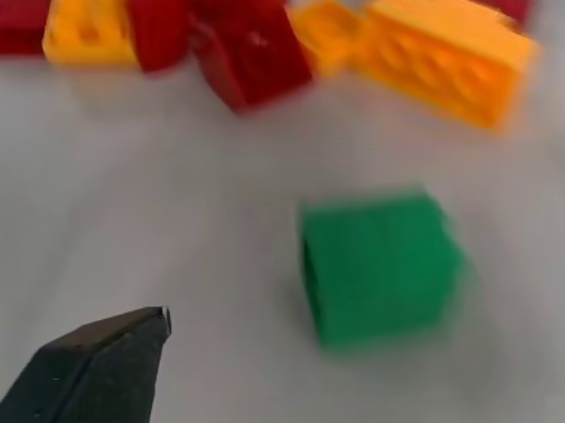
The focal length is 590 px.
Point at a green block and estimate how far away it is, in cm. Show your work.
Location: (379, 264)
Edge pixels: (376, 199), (392, 336)
Apparent span = √((392 - 376)² + (336 - 199)²) = 138 px
Physical span ≈ 3.9 cm
Distance from the camera = focal length · physical span / apparent span = 590 · 3.9 / 138 = 16.7 cm
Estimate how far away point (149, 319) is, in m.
0.094
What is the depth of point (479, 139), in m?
0.227
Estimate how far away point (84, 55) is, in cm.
21.7
